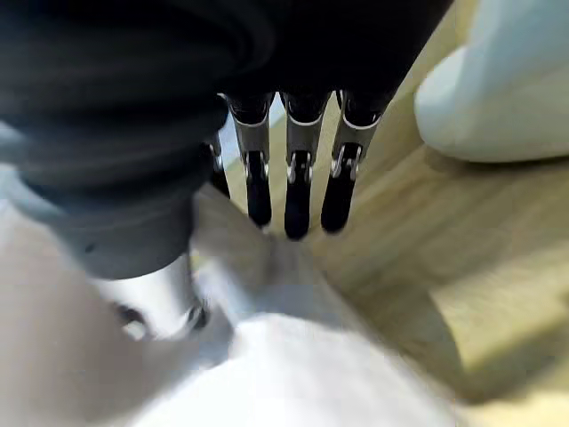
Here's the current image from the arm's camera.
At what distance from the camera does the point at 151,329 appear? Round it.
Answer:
0.11 meters.
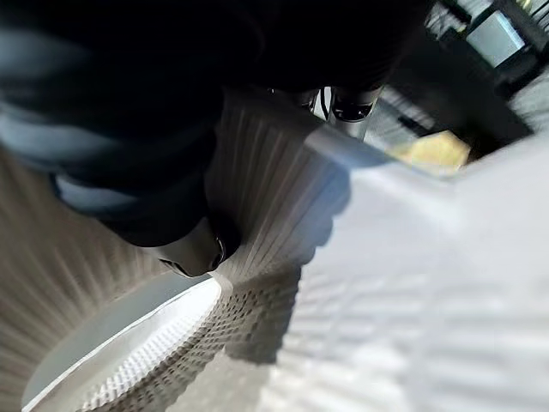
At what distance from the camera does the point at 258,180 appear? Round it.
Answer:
0.08 meters.
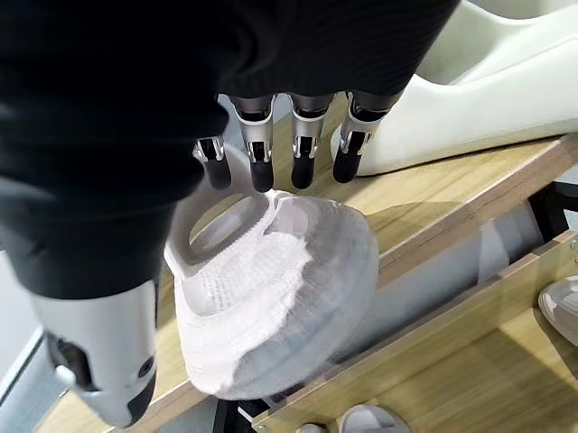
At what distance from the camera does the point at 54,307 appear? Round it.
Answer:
0.06 meters.
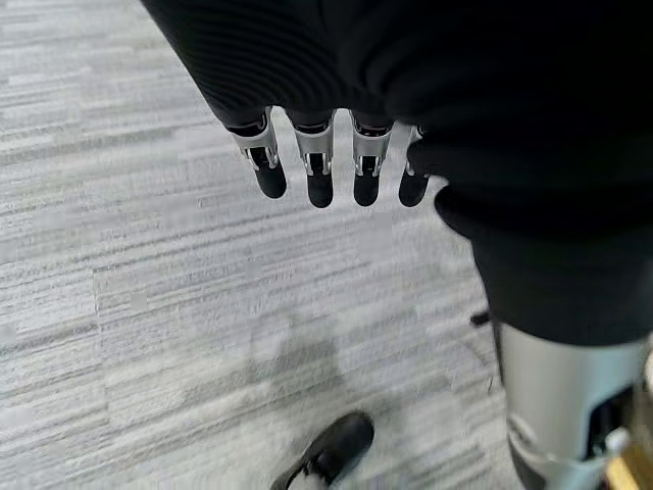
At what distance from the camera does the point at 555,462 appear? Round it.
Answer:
0.08 meters.
